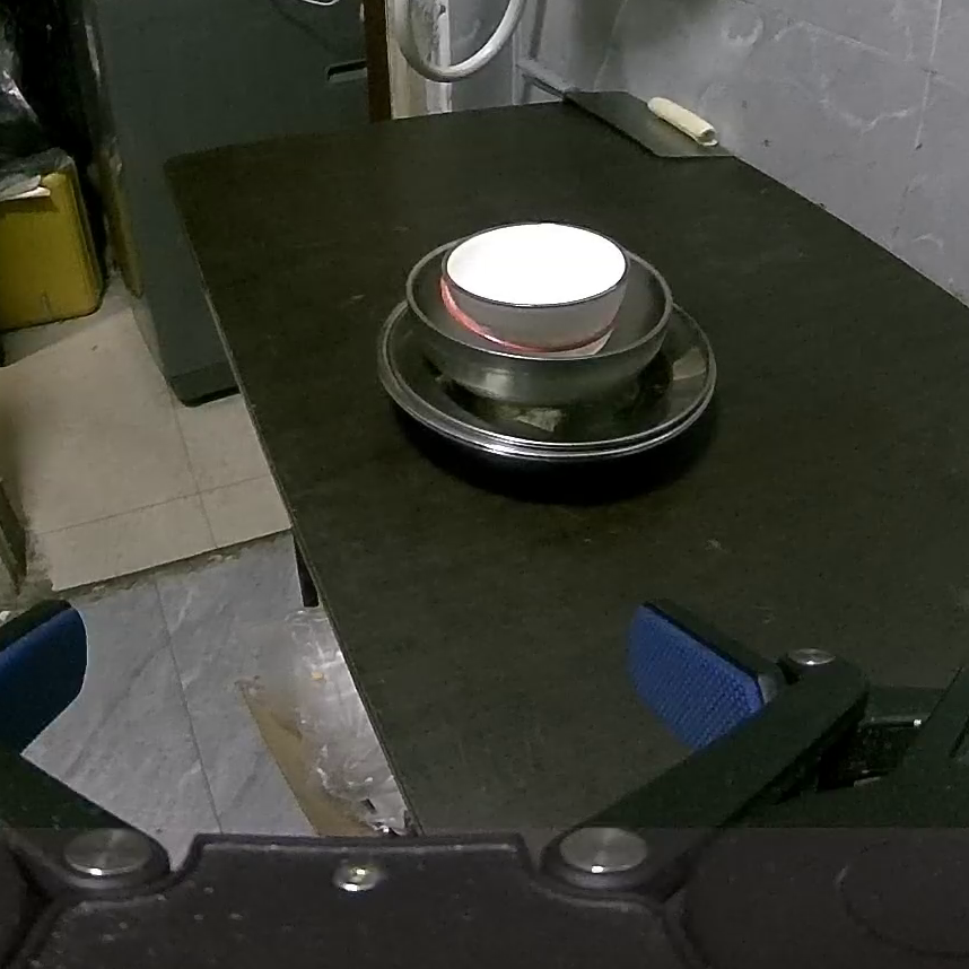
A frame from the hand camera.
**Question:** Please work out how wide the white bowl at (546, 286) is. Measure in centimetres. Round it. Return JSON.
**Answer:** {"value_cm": 8}

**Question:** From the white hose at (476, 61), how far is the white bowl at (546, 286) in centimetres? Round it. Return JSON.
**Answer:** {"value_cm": 65}

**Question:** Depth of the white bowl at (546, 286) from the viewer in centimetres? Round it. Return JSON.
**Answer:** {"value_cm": 37}

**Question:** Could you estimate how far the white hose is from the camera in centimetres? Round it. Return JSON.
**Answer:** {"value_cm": 92}

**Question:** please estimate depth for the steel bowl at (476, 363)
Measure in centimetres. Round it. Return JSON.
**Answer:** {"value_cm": 37}

